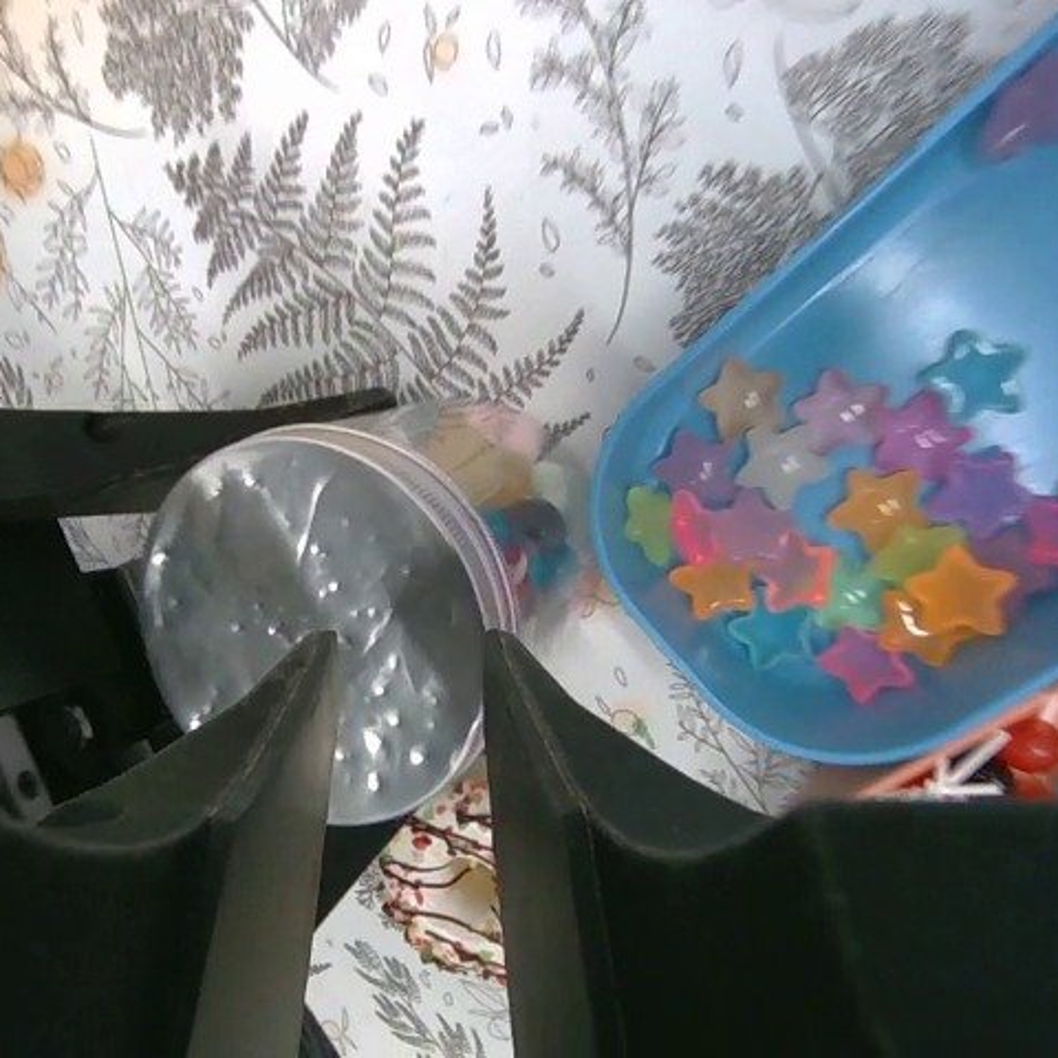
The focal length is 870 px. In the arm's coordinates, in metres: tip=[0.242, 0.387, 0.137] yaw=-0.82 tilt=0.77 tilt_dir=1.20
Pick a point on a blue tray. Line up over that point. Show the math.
Blue tray: at (1001, 252)
Going straight down, the gripper lands at: (518, 569)
Gap right in the picture ~ 0.099 m
Gap up in the picture ~ 0.074 m
Picture right, in the arm's axes = (cos(yaw), sin(yaw)) = (cos(-0.82), sin(-0.82)) = (0.682, -0.731)
Picture up, in the arm's axes = (-sin(yaw), cos(yaw)) = (0.731, 0.682)
Move = gap right * picture right + gap up * picture up = 0.099 * (0.682, -0.731) + 0.074 * (0.731, 0.682) = (0.122, -0.022) m
Target = tip + move = (0.242, 0.387) + (0.122, -0.022) = (0.364, 0.365) m
Distance to move = sqrt(0.122**2 + (-0.022)**2) = 0.124 m
Lined up already (within 0.02 m)? 0.124 >= 0.02, so no
